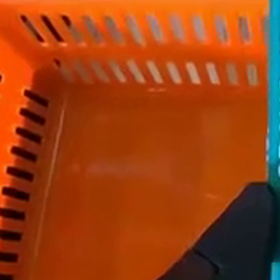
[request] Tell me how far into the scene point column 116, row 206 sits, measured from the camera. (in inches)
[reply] 7.5 inches
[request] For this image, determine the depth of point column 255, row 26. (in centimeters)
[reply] 14.8 centimeters
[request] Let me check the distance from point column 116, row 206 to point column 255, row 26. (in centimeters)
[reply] 8.2 centimeters
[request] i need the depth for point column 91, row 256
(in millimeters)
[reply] 187 millimeters
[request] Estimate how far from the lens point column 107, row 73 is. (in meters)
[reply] 0.192 meters
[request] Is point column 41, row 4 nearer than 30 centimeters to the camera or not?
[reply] Yes
